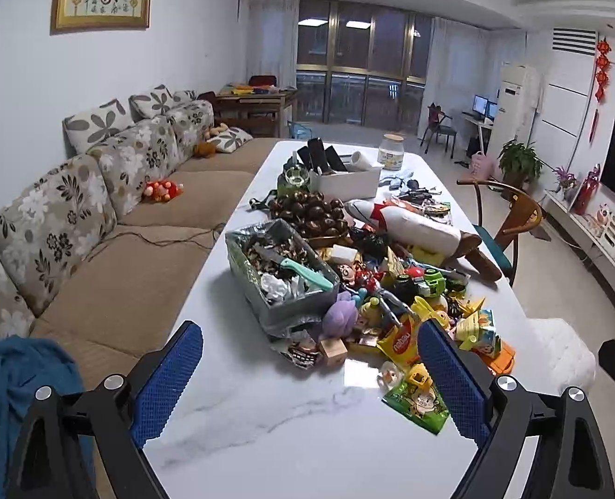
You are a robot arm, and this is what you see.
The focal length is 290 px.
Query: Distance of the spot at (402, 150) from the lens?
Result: ~116.9 cm
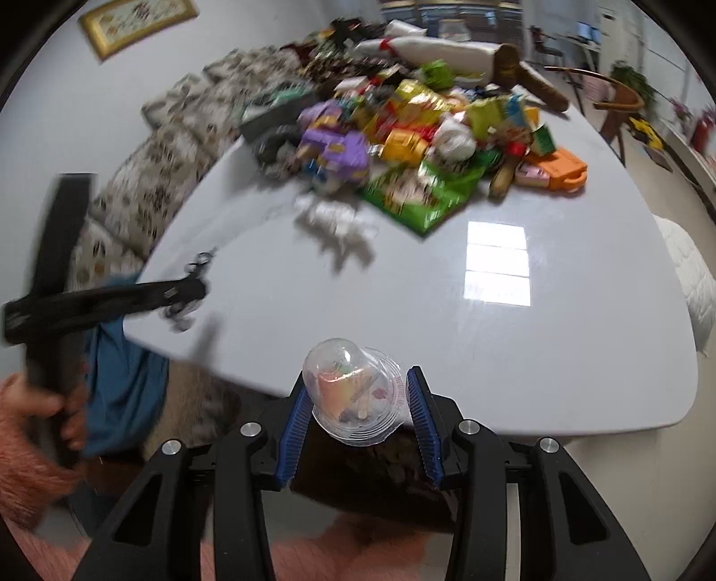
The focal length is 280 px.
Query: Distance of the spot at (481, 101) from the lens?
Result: ~22.1 cm
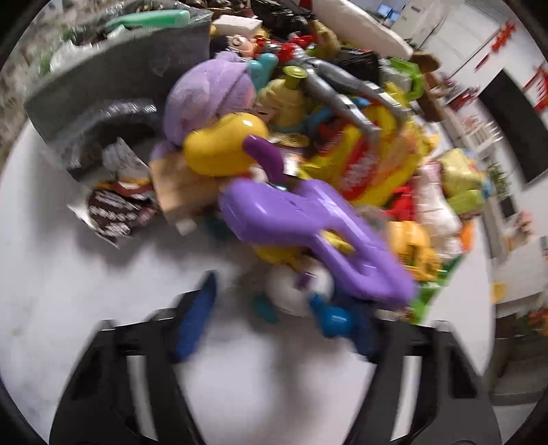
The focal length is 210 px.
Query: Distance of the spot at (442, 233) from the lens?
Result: ~12.7 cm
